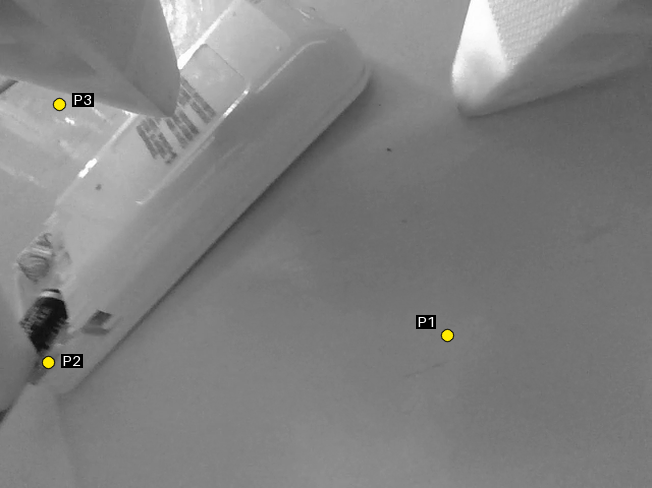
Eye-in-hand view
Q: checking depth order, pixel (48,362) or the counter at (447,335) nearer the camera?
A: The counter at (447,335).
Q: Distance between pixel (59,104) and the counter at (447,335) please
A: 21.1 cm.
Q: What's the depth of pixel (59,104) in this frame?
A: 19.3 cm.
